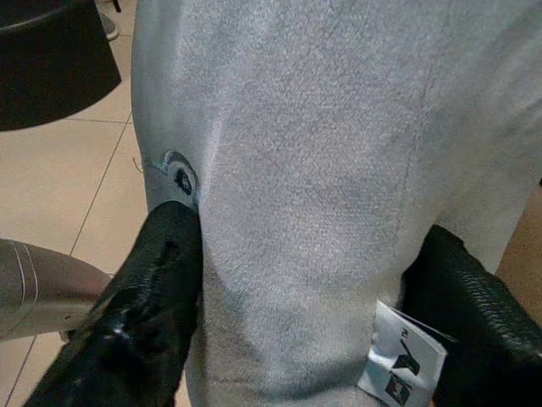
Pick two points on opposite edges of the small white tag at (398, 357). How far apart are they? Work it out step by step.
True span ≈ 1.5 cm
Edges: (369, 350), (442, 368)
Span in pixels = √((442 - 369)² + (368 - 350)²) = 75 px
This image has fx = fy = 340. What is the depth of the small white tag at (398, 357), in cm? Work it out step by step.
Distance from the camera = focal length · true span / span in pixels = 340 · 1.5 / 75 = 6.8 cm
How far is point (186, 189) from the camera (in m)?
0.084
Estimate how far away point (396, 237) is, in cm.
6.7
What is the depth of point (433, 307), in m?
0.075
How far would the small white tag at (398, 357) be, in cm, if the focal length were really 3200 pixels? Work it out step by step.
Distance from the camera = focal length · true span / span in pixels = 3200 · 1.5 / 75 = 64.0 cm
